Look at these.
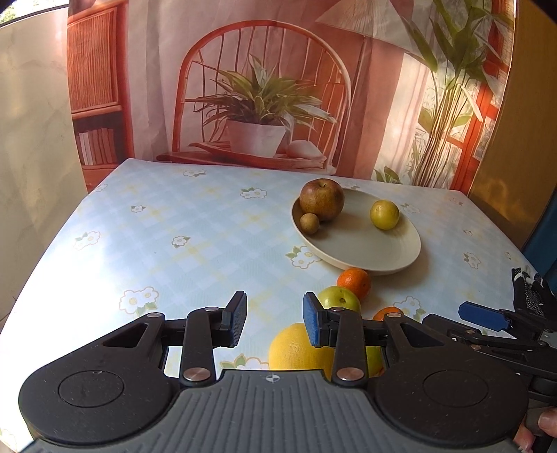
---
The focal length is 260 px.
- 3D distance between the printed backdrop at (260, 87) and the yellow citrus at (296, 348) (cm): 53.7
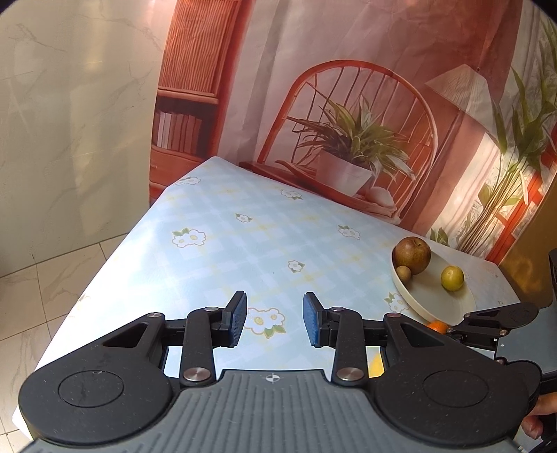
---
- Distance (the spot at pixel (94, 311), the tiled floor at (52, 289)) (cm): 75.4
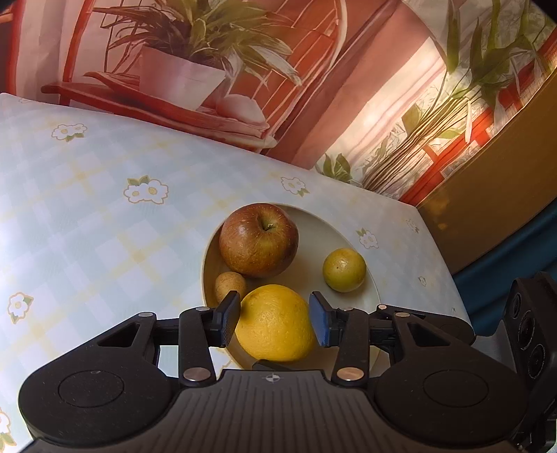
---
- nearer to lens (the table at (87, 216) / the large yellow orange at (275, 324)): large yellow orange
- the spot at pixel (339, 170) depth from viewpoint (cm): 57.7
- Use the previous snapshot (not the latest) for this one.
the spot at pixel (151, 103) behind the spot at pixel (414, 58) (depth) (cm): 29.7
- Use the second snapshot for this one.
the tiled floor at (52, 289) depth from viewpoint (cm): 65.5
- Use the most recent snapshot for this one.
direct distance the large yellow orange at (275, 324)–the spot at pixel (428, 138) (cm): 57.6
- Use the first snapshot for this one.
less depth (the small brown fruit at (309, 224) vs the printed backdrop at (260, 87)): small brown fruit
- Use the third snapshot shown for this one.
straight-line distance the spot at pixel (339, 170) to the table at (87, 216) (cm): 52.0
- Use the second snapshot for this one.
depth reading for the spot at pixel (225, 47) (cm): 47.8
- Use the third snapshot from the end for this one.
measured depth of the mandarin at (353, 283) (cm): 26.1
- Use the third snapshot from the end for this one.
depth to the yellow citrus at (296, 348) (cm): 18.0
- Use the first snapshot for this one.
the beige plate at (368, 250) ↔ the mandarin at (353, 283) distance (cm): 10.5
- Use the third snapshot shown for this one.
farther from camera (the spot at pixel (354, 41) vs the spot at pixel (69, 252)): spot at pixel (354, 41)
